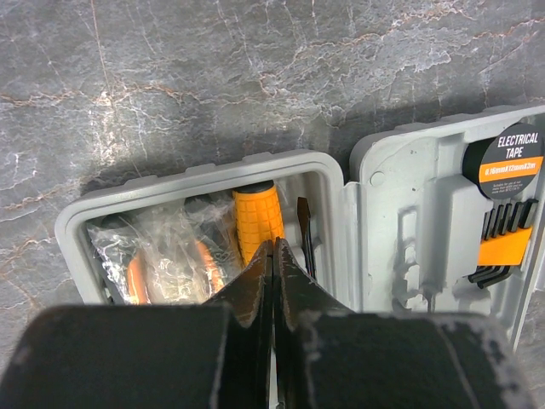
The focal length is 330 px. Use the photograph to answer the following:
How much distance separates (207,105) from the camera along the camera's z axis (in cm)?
14.6

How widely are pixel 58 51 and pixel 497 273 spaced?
26.6cm

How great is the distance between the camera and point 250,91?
5.83 inches

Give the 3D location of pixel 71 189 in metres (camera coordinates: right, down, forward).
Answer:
(-0.090, -0.007, 0.146)

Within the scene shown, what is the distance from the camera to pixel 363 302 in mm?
197

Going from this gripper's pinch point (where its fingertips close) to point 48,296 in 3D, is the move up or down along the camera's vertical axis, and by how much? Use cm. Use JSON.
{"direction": "down", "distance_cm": 2.5}

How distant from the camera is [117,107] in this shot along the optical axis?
137mm

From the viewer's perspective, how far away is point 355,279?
18.6 cm

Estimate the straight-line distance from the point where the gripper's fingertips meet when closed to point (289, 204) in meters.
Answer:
0.028

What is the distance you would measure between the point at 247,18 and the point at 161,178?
0.074 m

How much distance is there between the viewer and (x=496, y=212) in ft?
0.631

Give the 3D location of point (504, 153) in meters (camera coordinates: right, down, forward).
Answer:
(0.119, -0.027, 0.173)

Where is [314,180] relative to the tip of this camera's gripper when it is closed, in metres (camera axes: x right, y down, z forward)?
(0.019, -0.031, 0.007)

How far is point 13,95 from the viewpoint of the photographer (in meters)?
0.127

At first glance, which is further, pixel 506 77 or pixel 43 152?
pixel 506 77

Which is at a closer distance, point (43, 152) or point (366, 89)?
point (43, 152)

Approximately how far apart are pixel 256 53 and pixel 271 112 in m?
0.026

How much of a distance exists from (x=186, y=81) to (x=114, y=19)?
33 mm

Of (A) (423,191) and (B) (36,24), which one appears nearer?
(B) (36,24)

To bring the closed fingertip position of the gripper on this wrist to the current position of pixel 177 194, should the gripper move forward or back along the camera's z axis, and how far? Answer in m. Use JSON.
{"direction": "back", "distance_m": 0.019}

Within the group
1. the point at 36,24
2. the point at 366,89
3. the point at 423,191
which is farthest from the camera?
the point at 423,191

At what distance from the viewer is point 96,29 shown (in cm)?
12.5

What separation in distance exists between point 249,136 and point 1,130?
0.327ft

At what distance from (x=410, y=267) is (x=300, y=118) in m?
0.112

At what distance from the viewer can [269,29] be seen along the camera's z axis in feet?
0.459

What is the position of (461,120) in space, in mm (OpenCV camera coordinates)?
(88, -41, 159)

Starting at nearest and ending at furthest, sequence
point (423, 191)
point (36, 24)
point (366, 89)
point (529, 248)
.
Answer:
point (36, 24) < point (366, 89) < point (423, 191) < point (529, 248)
